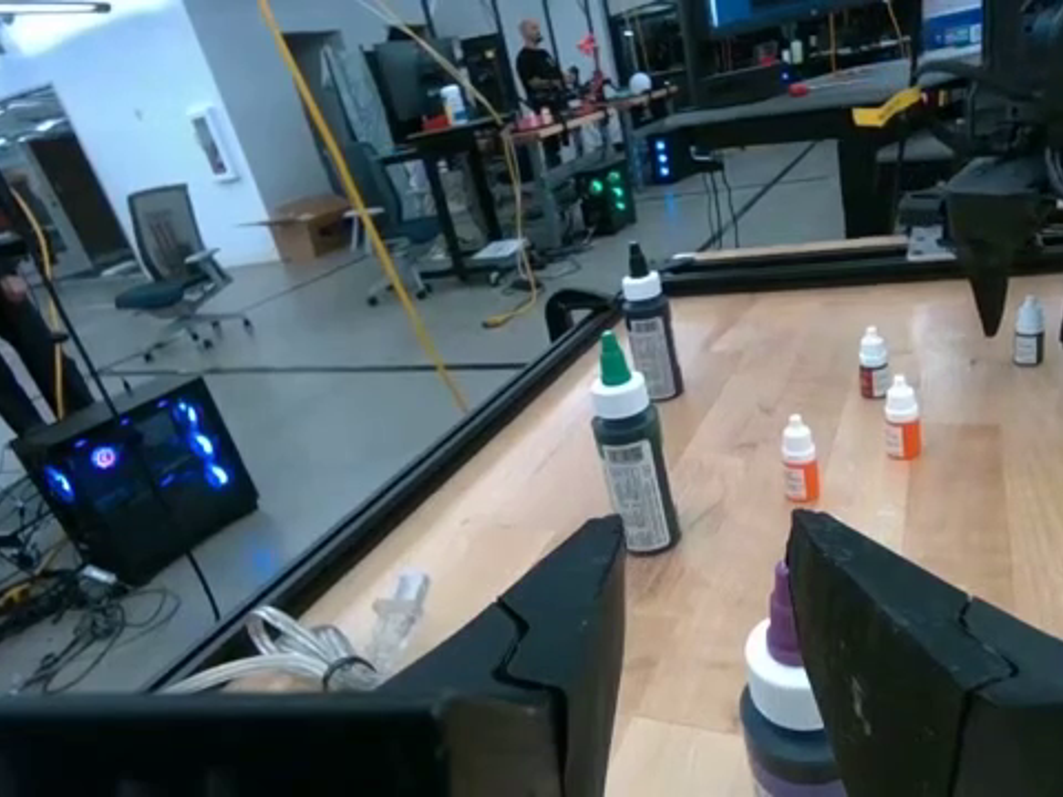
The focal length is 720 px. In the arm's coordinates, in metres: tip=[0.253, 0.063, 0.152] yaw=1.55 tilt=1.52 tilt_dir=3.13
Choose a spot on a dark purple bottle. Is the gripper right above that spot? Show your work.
Dark purple bottle: at (778, 689)
Going straight down, the gripper lands: below the image
Error right in the image ≈ 0.015 m
Error up in the image ≈ 0.067 m
Image right, in the arm's axes = (cos(yaw), sin(yaw)) = (cos(1.55), sin(1.55)) = (0.021, 1.000)
Image up, in the arm's axes = (-sin(yaw), cos(yaw)) = (-1.000, 0.021)
Move = error right · image right + error up · image up = 0.015 · (0.021, 1.000) + 0.067 · (-1.000, 0.021) = (-0.067, 0.016) m
Target = tip + move = (0.253, 0.063) + (-0.067, 0.016) = (0.186, 0.079) m
Distance to move = √((-0.067)² + 0.016²) = 0.069 m
Lined up (within 0.02 m)? 0.069 ≥ 0.02, so no
